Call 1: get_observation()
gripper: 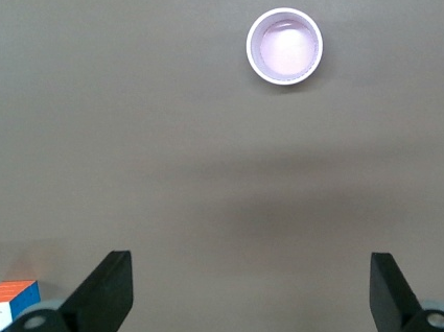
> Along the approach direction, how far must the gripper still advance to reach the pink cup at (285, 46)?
415 millimeters.
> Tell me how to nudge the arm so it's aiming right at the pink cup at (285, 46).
It needs 20 millimeters to the right and 114 millimeters up.
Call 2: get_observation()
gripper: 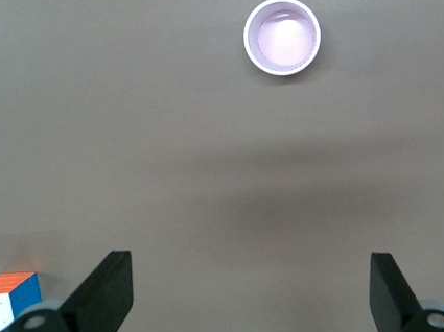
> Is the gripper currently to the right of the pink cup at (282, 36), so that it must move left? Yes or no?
No.
